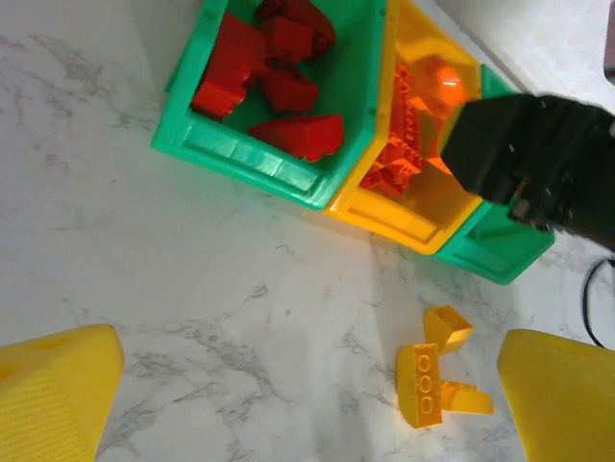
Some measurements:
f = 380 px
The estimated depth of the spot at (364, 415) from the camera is 292 mm.
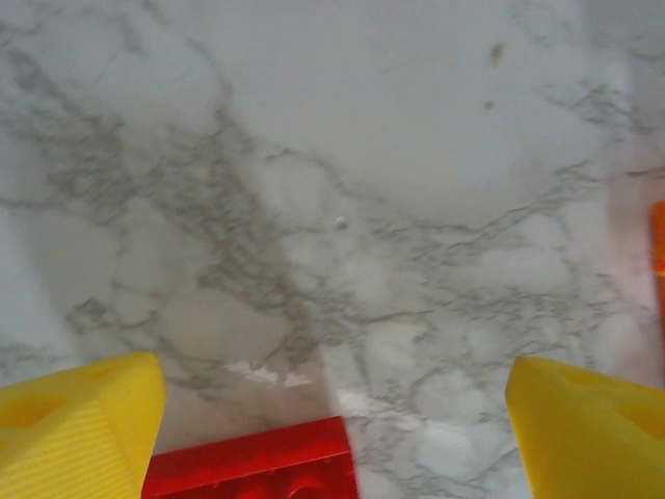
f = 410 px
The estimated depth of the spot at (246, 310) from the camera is 131 mm.
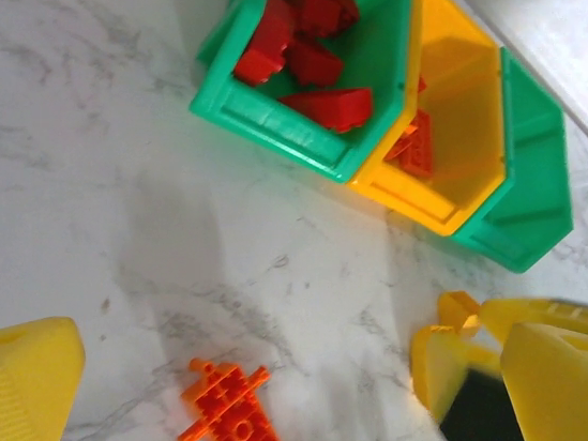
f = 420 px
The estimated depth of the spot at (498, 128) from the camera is 348 mm.
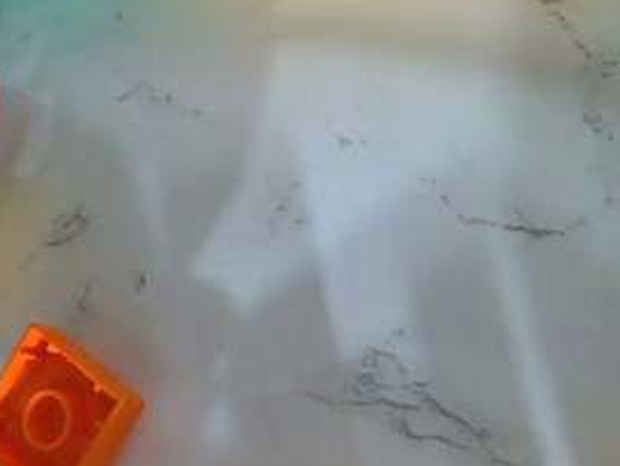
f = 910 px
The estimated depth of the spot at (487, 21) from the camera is 189 mm.
